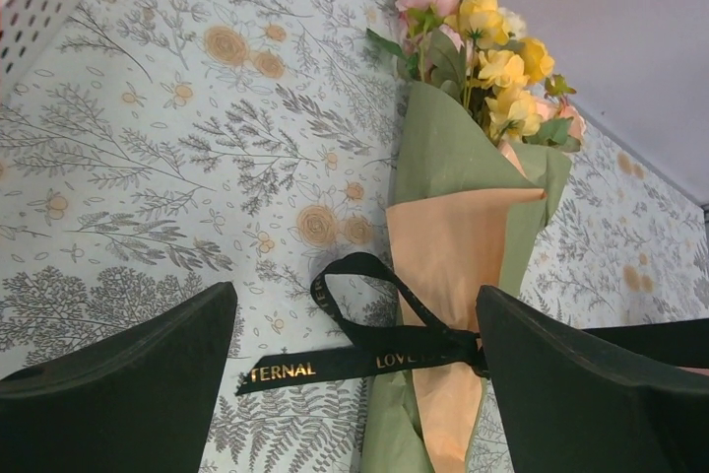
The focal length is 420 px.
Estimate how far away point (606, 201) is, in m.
0.63
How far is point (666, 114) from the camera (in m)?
0.67
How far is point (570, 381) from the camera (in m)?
0.08
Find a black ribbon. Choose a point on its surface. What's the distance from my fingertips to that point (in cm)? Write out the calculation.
Where the fingertips would meet: pixel (358, 294), depth ≈ 14.9 cm
Black ribbon: pixel (404, 347), depth ≈ 33.8 cm
Forward = object depth - fingertip depth = 33.8 - 14.9 = 18.9 cm
Right of the fingertips ≈ 3.4 cm
Down from the fingertips ≈ 6.6 cm
Straight-line distance = √(forward² + right² + down²) = √(18.9² + 3.4² + 6.6²) = 20.3 cm
